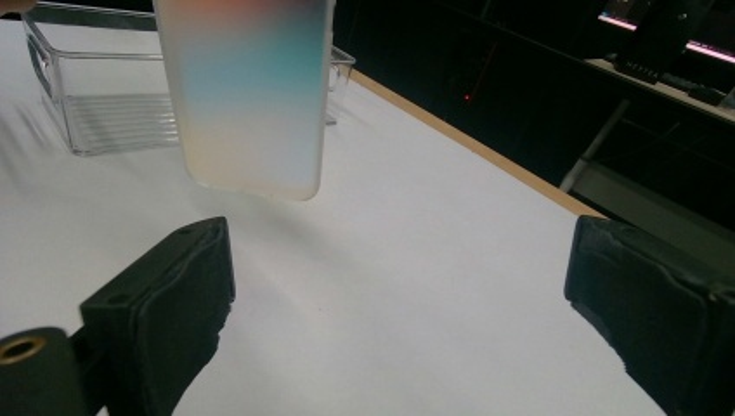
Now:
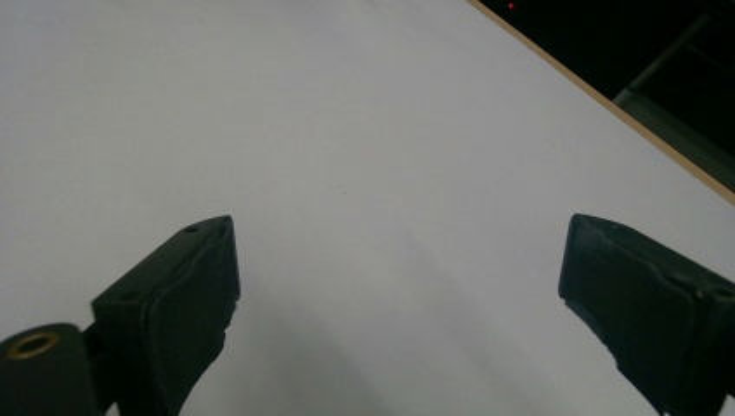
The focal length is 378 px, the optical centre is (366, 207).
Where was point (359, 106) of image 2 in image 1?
[329, 230]
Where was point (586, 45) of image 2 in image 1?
[538, 125]
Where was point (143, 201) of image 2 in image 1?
hidden
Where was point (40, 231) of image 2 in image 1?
hidden
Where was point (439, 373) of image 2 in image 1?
out of view
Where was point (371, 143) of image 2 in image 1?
[341, 261]
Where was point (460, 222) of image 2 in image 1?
[420, 322]
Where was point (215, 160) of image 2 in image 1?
hidden
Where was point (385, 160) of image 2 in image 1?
[353, 275]
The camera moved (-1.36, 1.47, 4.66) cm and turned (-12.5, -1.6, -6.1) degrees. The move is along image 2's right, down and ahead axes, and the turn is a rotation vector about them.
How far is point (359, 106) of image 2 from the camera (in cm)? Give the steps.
Match in image 1: (329, 230)
Lens distortion: small
With the camera's turn undone = (329, 230) rotated by (12.5, 1.6, 6.1) degrees = (341, 144)
Shift in y = 144 - 106 = 38 px
Pixels from centre = 144 - 207 = -63 px
Depth = (focal length * move down - pixels from centre * move ahead) / shift = (378 * 1.47 - (-63) * 4.66) / 38 = (555.66 - (-293.58)) / 38 = 849.24 / 38 = 22.3 cm
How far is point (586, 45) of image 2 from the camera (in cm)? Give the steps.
Match in image 1: (538, 125)
Lens distortion: small
With the camera's turn undone = (538, 125) rotated by (12.5, 1.6, 6.1) degrees = (577, 53)
Shift in x = 577 - 586 = -9 px, too small to triangulate
Estimated depth ~ 148.5 cm
